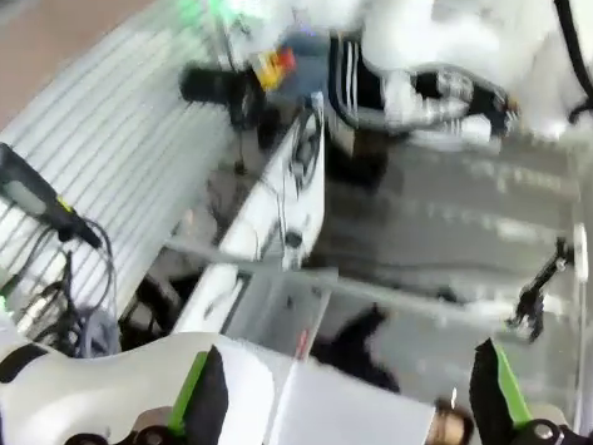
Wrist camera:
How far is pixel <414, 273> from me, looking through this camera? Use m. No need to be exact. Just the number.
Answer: 3.0
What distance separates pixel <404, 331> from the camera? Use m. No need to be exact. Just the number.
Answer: 2.8
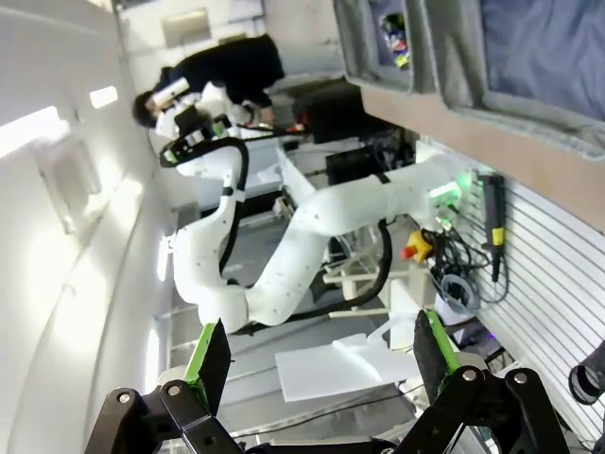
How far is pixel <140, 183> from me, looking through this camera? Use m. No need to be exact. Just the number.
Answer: 4.1
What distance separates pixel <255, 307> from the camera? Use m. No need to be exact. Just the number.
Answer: 0.8
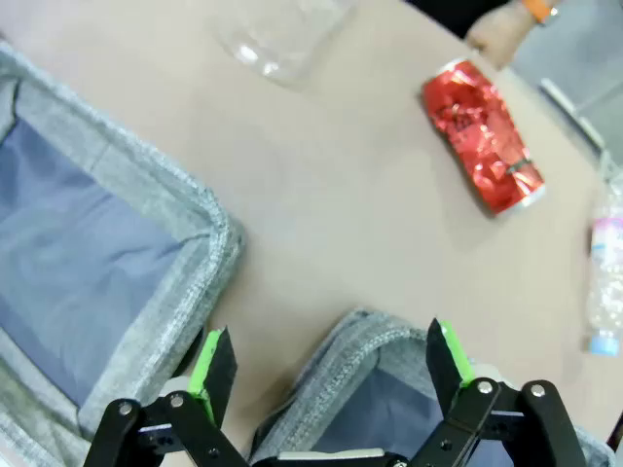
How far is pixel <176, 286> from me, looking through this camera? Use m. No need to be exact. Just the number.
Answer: 0.2
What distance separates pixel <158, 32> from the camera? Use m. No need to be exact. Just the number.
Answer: 0.3
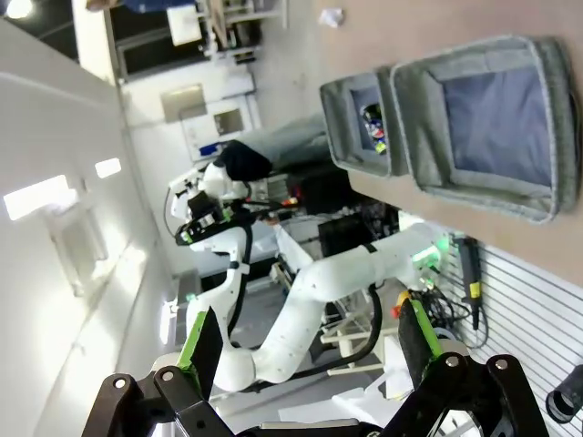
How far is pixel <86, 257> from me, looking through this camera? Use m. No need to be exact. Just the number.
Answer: 2.6
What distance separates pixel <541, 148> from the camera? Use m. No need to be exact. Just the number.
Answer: 0.3
